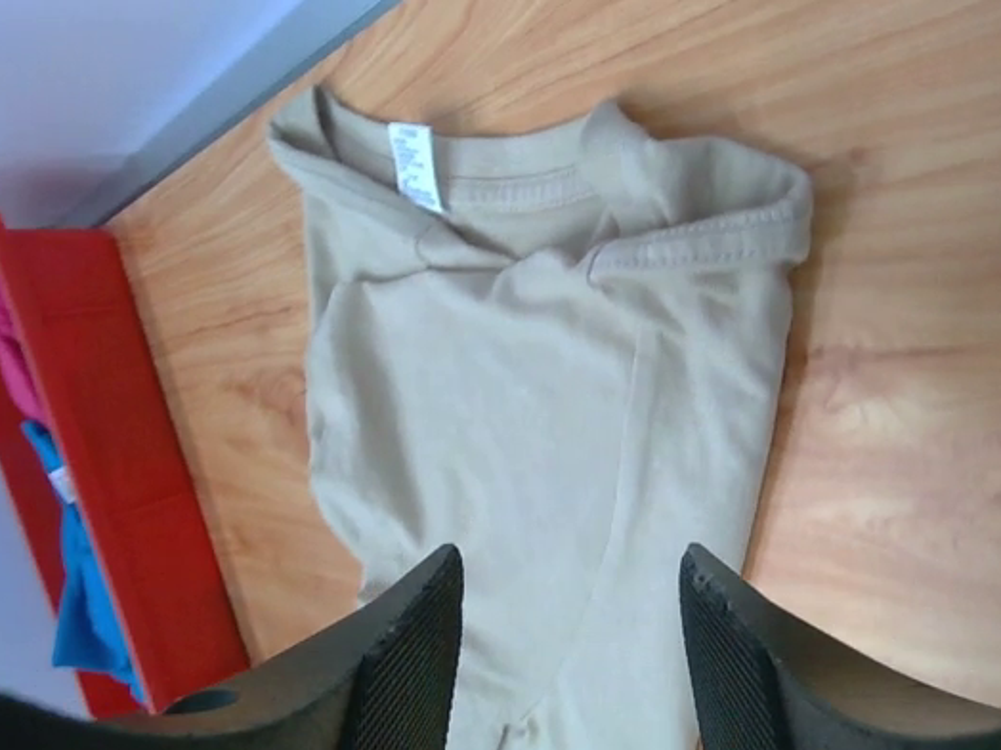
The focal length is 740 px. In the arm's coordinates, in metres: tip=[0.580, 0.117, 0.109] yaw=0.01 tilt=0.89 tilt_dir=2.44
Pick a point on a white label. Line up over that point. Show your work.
White label: at (409, 138)
Where the gripper would land: (788, 450)
Gap right in the picture ~ -0.151 m
Gap up in the picture ~ 0.090 m
Picture right, in the arm's axes = (cos(yaw), sin(yaw)) = (cos(0.01), sin(0.01)) = (1.000, 0.010)
Picture up, in the arm's axes = (-sin(yaw), cos(yaw)) = (-0.010, 1.000)
Move = gap right * picture right + gap up * picture up = -0.151 * (1.000, 0.010) + 0.090 * (-0.010, 1.000) = (-0.152, 0.088) m
Goal = tip + move = (0.580, 0.117) + (-0.152, 0.088) = (0.428, 0.205) m
Length of the move = sqrt((-0.152)**2 + 0.088**2) = 0.176 m
Lined up to begin with (within 0.02 m)? 0.176 >= 0.02, so no
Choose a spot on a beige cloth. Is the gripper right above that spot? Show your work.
Beige cloth: at (545, 361)
Where the gripper would land: (788, 450)
Gap right in the picture ~ -0.085 m
Gap up in the picture ~ 0.016 m
Picture right, in the arm's axes = (cos(yaw), sin(yaw)) = (cos(0.01), sin(0.01)) = (1.000, 0.010)
Picture up, in the arm's axes = (-sin(yaw), cos(yaw)) = (-0.010, 1.000)
Move = gap right * picture right + gap up * picture up = -0.085 * (1.000, 0.010) + 0.016 * (-0.010, 1.000) = (-0.085, 0.015) m
Goal = tip + move = (0.580, 0.117) + (-0.085, 0.015) = (0.495, 0.132) m
Length of the move = sqrt((-0.085)**2 + 0.015**2) = 0.086 m
Lined up (within 0.02 m)? 0.086 >= 0.02, so no
